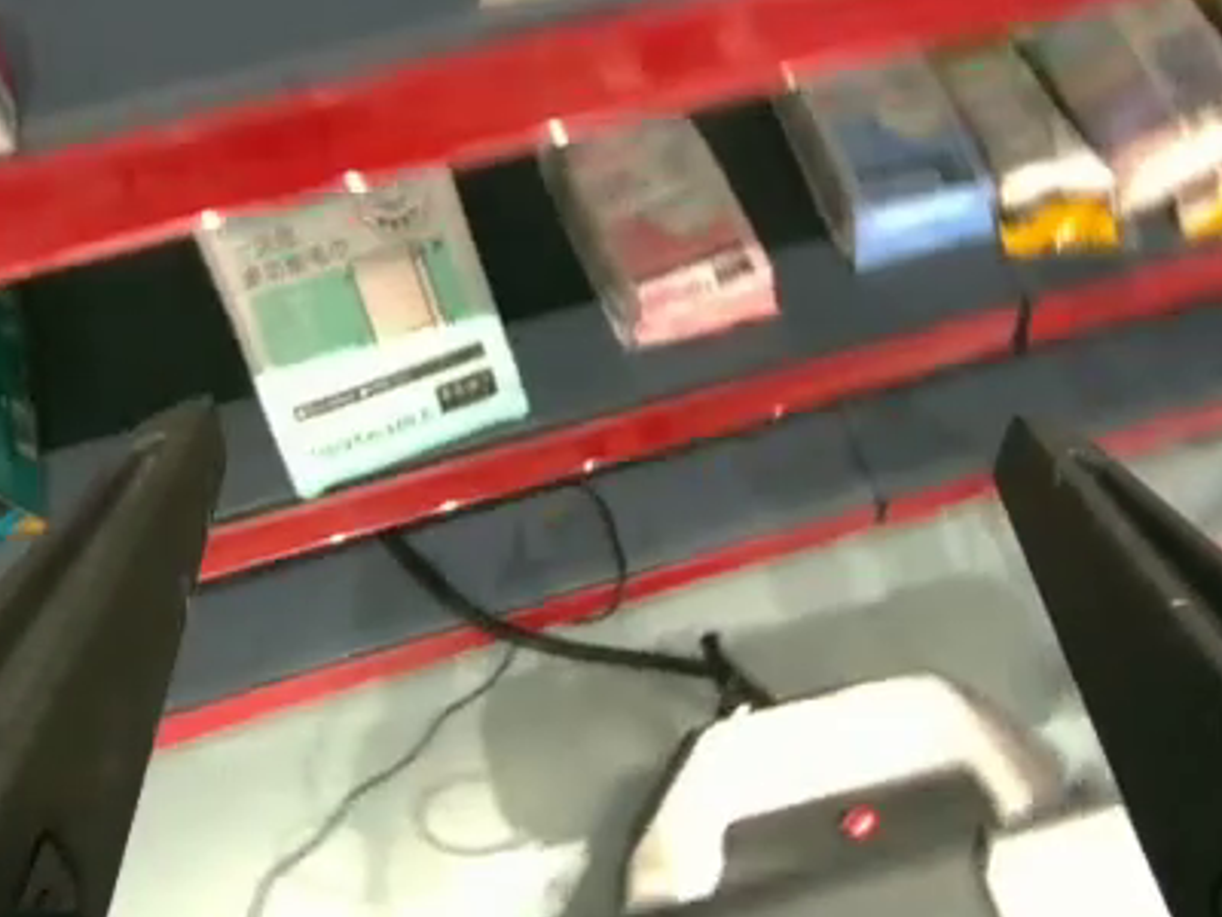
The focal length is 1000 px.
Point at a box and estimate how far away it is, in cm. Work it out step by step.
Location: (349, 279)
Edge pixels: (250, 361), (481, 275)
Size in the image = sqrt((481 - 250)**2 + (361 - 275)**2) = 246 px
Physical size ~ 17.4 cm
Depth = focal length * physical size / size in the image = 1000 * 17.4 / 246 = 70.7 cm
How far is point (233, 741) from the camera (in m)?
1.162
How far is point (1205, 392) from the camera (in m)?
1.222
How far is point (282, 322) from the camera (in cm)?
69.2
